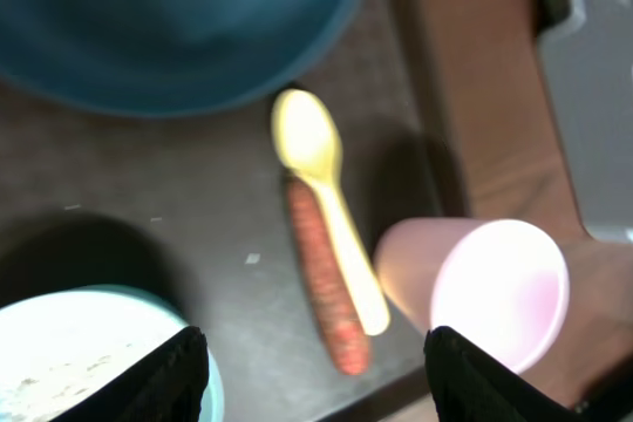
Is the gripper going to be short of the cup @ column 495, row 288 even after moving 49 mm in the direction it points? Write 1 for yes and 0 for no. 1
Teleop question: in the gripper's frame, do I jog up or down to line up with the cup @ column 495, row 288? down
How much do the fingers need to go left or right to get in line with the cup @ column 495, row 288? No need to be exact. 10 cm right
